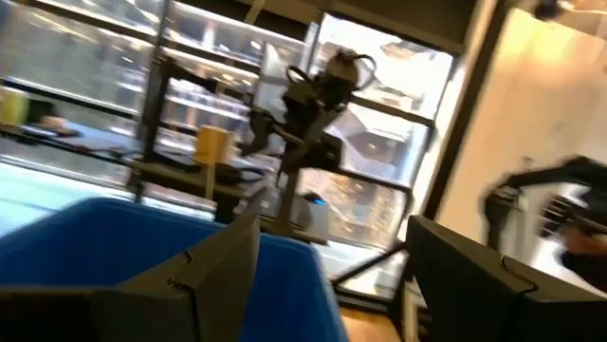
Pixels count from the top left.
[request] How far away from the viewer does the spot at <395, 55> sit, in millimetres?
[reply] 3121 mm
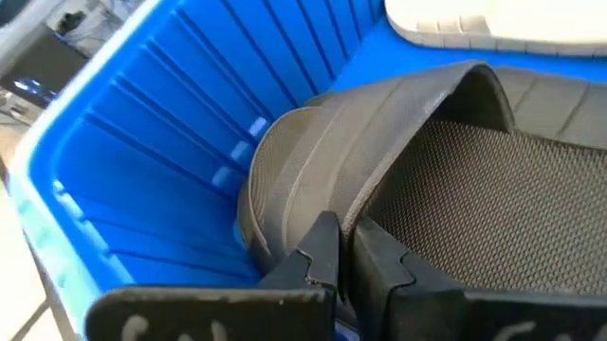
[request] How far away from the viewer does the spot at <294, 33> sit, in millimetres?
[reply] 297 mm
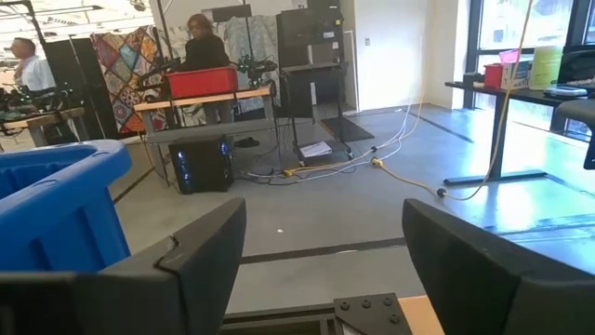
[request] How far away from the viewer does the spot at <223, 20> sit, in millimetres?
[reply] 3271 mm
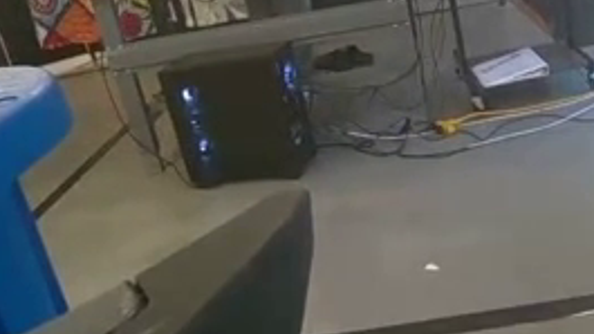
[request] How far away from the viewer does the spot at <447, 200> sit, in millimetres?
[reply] 2343 mm
